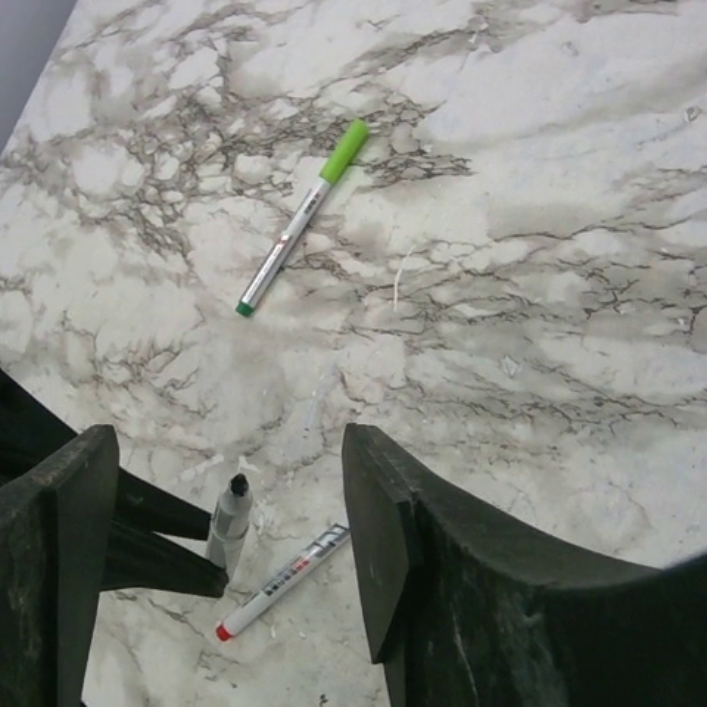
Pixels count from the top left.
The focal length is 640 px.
Checking the green cap at [358, 133] against the silvery-white pen at [227, 529], the one nearer my gripper is the silvery-white pen.
